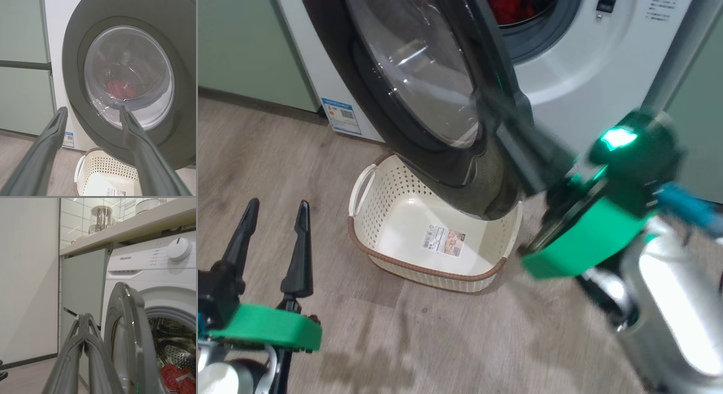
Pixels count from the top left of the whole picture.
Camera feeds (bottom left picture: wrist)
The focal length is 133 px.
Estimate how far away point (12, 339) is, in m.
1.079
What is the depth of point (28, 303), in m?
1.079
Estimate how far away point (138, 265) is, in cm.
46.7
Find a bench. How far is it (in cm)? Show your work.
Pixel: (154, 221)
Edge pixels: (154, 208), (160, 231)
Size in the image = sqrt((160 - 154)^2 + (231 - 208)^2) = 24 px
Actual size: about 7.1 cm
Depth = focal length * actual size / size in the image = 133 * 7.1 / 24 = 39.3 cm
